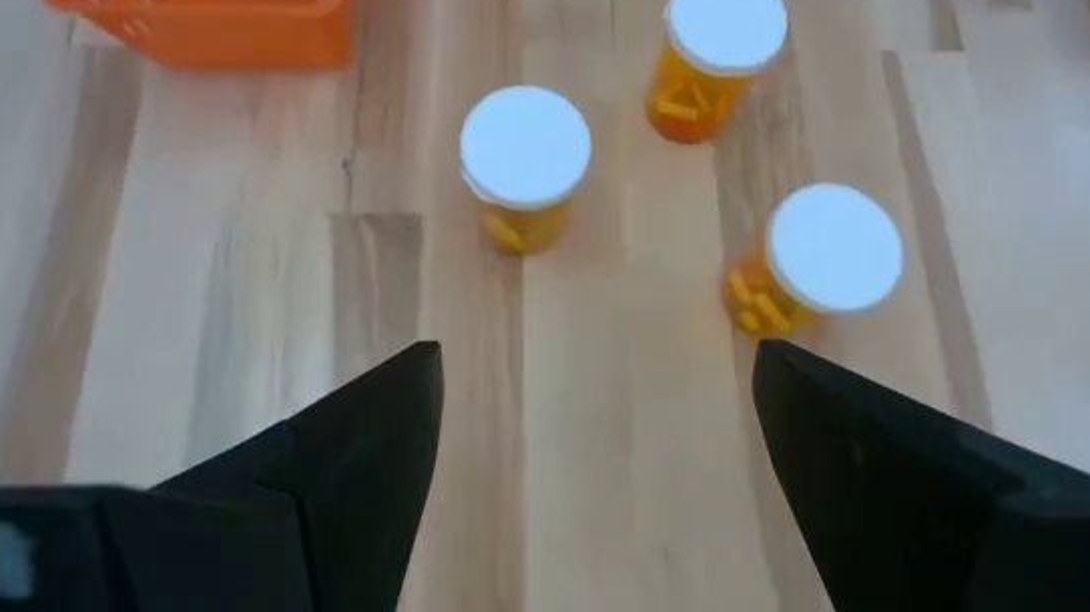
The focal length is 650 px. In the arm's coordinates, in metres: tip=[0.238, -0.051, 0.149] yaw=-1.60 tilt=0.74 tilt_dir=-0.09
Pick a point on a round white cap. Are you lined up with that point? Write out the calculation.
Round white cap: pixel (727, 11)
Where the gripper would land, going straight down: (551, 456)
Error right in the image ≈ 0.062 m
Error up in the image ≈ 0.154 m
Image right, in the arm's axes = (cos(yaw), sin(yaw)) = (cos(-1.60), sin(-1.60)) = (-0.029, -1.000)
Image up, in the arm's axes = (-sin(yaw), cos(yaw)) = (1.000, -0.029)
Move = error right * image right + error up * image up = 0.062 * (-0.029, -1.000) + 0.154 * (1.000, -0.029) = (0.152, -0.066) m
Goal = tip + move = (0.238, -0.051) + (0.152, -0.066) = (0.390, -0.117) m
Distance to move = sqrt(0.152^2 + (-0.066)^2) = 0.166 m
Lined up (within 0.02 m)? 0.166 >= 0.02, so no
